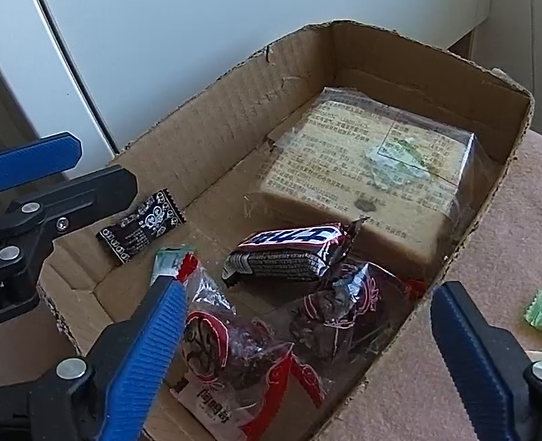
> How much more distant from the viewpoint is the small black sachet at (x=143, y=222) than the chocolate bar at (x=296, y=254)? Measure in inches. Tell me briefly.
The small black sachet at (x=143, y=222) is farther by 2.0 in.
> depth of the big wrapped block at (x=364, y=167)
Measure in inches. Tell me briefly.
Maybe 8.7 in.
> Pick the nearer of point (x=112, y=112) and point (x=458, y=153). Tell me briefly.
Point (x=458, y=153) is closer.
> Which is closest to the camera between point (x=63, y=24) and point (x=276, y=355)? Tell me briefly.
Point (x=276, y=355) is in front.
